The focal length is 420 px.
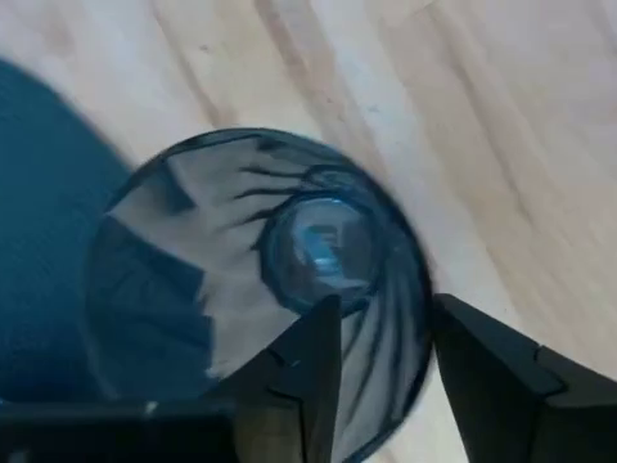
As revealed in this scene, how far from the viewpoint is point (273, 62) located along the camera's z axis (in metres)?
0.195

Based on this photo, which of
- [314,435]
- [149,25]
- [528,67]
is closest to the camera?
[314,435]

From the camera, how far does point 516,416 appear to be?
0.062m

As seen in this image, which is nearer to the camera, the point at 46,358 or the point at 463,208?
the point at 463,208

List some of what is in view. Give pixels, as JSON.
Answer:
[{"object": "glass", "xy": [252, 257]}]

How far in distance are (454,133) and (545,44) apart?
53mm

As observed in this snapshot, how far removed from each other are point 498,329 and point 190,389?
16.8cm

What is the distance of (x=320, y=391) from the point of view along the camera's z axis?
0.235ft

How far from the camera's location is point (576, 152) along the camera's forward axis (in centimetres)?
17.1

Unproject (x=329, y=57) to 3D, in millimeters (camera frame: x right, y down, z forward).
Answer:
(10, -79, 189)

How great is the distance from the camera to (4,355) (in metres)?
0.232

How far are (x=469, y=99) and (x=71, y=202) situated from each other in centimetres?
19.8

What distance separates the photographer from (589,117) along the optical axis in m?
0.168

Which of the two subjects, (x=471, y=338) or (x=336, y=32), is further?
(x=336, y=32)

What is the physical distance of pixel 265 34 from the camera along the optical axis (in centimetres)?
19.5

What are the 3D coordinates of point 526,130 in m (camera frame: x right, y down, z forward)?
(0.095, -0.044, 0.174)

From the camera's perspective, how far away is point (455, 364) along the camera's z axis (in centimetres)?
8.6

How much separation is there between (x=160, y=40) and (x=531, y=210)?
190 mm
